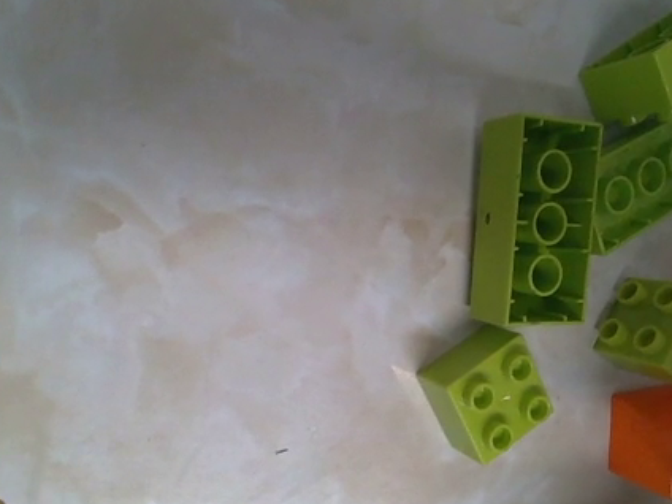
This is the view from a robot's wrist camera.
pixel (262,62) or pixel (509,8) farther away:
Pixel (509,8).
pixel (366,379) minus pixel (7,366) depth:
1.6 inches.
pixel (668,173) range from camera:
9.0 inches.
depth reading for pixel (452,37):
8.0 inches.
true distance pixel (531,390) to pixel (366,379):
2.1 inches.
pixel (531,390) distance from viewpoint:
7.9 inches.
